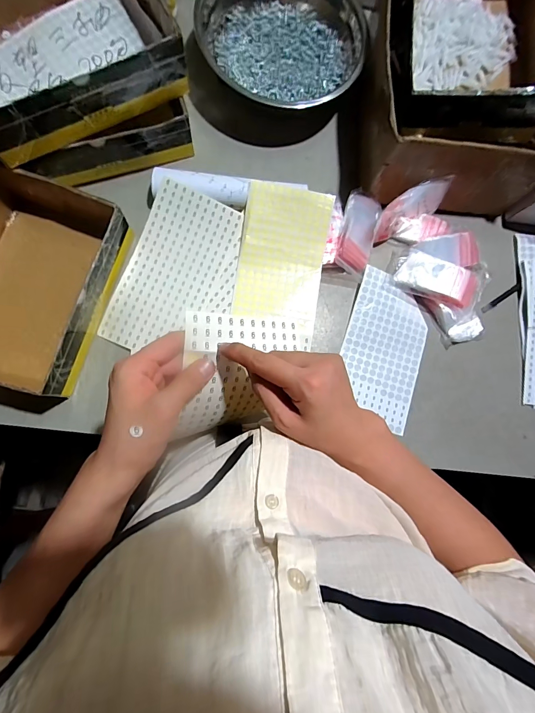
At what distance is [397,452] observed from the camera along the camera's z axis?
327 millimetres

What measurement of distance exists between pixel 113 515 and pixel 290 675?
0.193 meters

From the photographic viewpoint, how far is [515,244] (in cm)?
56.0

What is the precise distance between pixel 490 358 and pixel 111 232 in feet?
1.929

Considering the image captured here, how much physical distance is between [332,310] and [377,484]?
0.910 ft

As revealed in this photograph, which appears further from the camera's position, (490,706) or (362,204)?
(362,204)

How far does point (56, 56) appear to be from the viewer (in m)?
0.411

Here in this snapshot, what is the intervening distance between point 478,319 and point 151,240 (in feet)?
1.645

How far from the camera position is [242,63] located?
1.708 ft

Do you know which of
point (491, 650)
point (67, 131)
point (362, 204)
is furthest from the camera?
point (362, 204)

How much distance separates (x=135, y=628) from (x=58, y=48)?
591 millimetres

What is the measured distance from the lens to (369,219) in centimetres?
50.9

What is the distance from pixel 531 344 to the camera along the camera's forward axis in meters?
0.536

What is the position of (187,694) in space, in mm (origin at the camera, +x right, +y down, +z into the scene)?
(-32, 137, 138)

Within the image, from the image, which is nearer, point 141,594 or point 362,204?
point 141,594

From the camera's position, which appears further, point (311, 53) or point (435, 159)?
point (311, 53)

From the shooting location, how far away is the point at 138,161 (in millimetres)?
489

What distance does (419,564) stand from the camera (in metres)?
0.210

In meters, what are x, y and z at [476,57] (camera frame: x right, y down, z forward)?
(0.292, -0.418, 0.476)

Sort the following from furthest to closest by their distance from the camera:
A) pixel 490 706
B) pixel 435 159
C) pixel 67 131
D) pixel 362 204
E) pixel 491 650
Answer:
pixel 362 204 → pixel 435 159 → pixel 67 131 → pixel 491 650 → pixel 490 706

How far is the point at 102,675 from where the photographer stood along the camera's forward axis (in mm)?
143

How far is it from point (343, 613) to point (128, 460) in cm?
18.1

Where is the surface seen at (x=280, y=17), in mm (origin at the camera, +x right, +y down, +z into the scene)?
(21, -537, 538)
